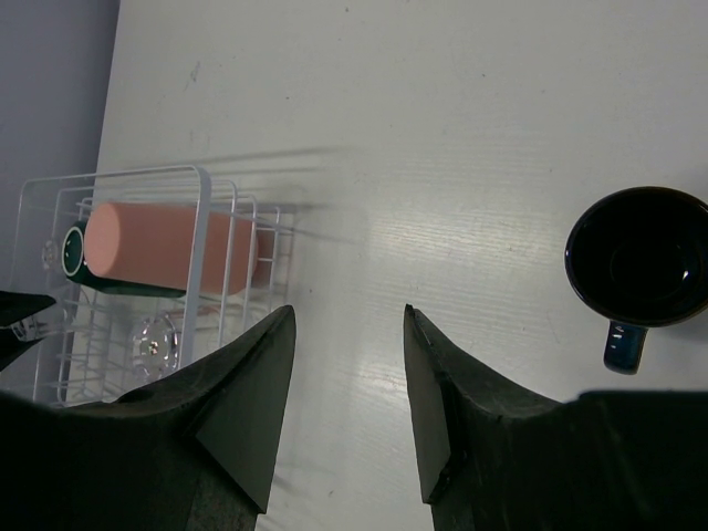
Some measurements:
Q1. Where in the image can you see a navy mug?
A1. (638, 258)

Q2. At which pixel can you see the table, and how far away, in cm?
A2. (349, 315), 38 cm

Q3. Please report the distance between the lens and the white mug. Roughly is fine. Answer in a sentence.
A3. I can't see the white mug here.

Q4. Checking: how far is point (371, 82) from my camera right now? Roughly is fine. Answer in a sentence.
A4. Point (371, 82) sits about 38 cm away.

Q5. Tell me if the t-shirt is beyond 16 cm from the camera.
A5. This photo doesn't show any t-shirt.

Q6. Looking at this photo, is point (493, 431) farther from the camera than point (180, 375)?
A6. nope

